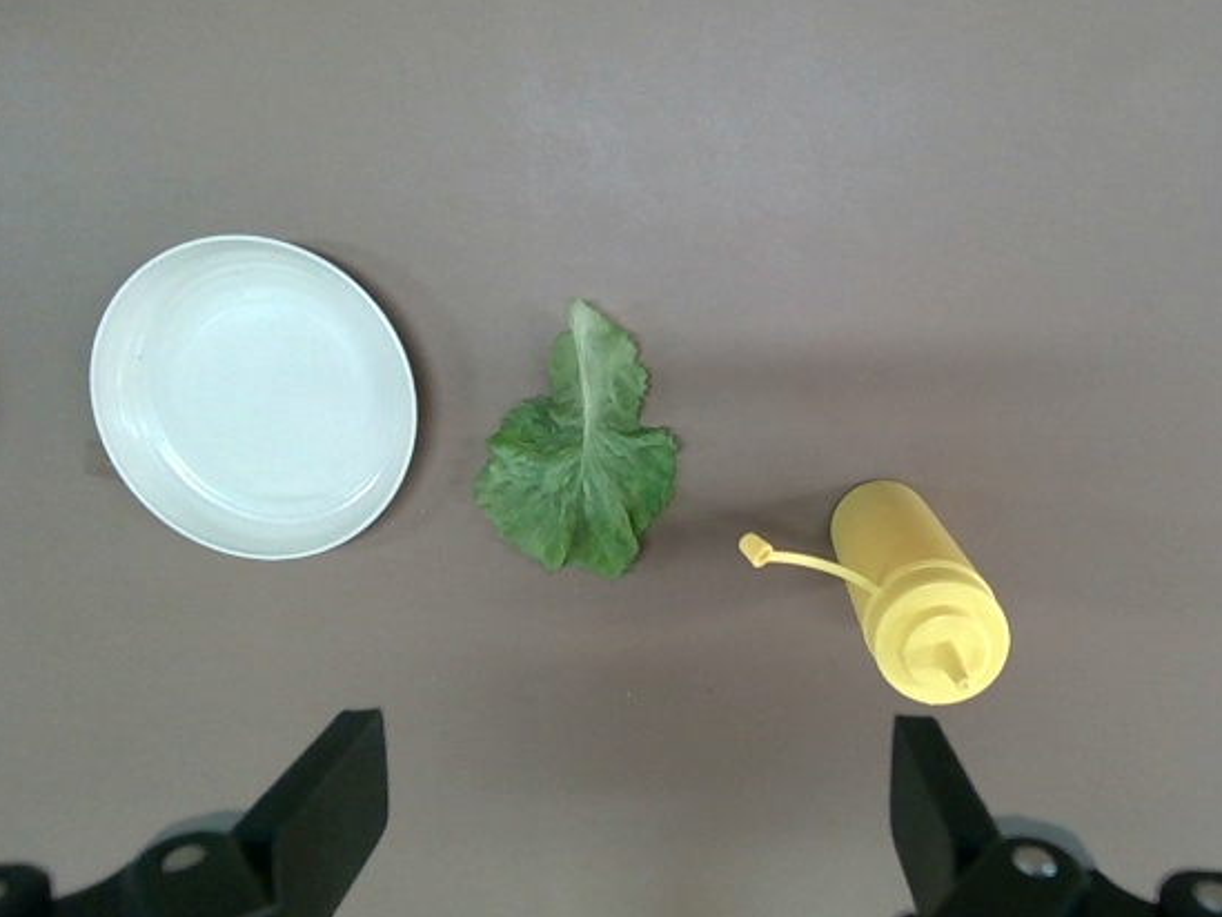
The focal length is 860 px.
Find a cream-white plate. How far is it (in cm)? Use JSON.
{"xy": [250, 377], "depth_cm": 53.2}
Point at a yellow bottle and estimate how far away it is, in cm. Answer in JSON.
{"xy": [929, 615], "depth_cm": 38.1}
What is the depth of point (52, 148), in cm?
51.2
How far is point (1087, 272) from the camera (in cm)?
51.4
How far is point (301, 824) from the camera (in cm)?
11.8
